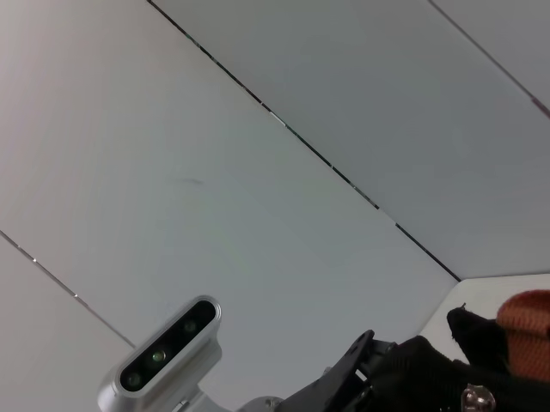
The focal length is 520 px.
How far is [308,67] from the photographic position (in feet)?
2.155

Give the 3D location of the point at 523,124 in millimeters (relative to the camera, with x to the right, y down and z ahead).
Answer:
(229, -78, 494)

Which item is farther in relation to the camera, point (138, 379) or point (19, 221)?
point (19, 221)

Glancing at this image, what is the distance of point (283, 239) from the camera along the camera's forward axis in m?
0.799

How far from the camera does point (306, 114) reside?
29.69 inches

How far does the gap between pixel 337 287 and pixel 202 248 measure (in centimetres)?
21.6

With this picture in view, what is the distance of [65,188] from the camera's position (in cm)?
74.7

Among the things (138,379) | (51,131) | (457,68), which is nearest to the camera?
(138,379)

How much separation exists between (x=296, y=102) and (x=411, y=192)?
20.6cm

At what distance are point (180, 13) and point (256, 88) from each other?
154mm

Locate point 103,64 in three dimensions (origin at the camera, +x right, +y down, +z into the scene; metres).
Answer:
(-0.263, -0.212, 0.779)

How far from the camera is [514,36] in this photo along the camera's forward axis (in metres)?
0.429

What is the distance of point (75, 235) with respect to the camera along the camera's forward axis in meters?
0.742

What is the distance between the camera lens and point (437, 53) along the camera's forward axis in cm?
49.8

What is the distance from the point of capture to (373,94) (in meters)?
0.613

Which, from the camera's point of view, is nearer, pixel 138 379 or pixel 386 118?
pixel 138 379

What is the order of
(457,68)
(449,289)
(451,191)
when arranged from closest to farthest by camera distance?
(457,68)
(451,191)
(449,289)

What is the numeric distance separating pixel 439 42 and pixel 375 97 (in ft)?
0.441

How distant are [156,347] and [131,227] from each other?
1.528 ft

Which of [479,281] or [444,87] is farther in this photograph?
[479,281]

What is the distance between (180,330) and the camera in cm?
32.5

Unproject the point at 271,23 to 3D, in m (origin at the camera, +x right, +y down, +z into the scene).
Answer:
(-0.012, -0.225, 0.640)

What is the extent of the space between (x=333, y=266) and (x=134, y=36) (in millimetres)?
464
